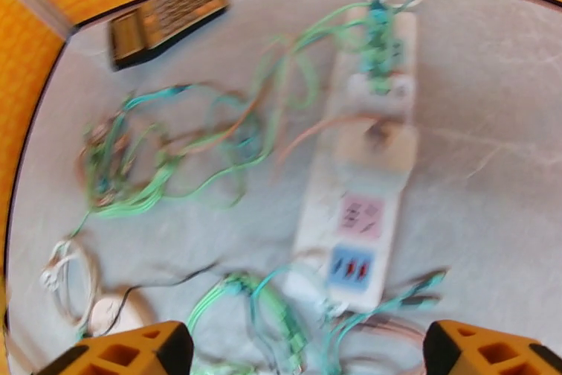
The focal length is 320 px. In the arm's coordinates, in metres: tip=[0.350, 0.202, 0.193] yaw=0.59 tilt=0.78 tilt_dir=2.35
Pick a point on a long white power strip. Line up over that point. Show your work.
Long white power strip: at (357, 217)
Where the gripper would land: (346, 290)
Offset right in the image ≈ 0.010 m
Offset up in the image ≈ 0.058 m
Image right, in the arm's axes = (cos(yaw), sin(yaw)) = (cos(0.59), sin(0.59)) = (0.831, 0.556)
Image up, in the arm's axes = (-sin(yaw), cos(yaw)) = (-0.556, 0.831)
Move = offset right × image right + offset up × image up = 0.010 × (0.831, 0.556) + 0.058 × (-0.556, 0.831) = (-0.024, 0.054) m
Goal = tip + move = (0.350, 0.202) + (-0.024, 0.054) = (0.326, 0.256) m
Length of the move = √((-0.024)² + 0.054²) = 0.059 m
Lined up already (within 0.02 m)? 0.059 ≥ 0.02, so no
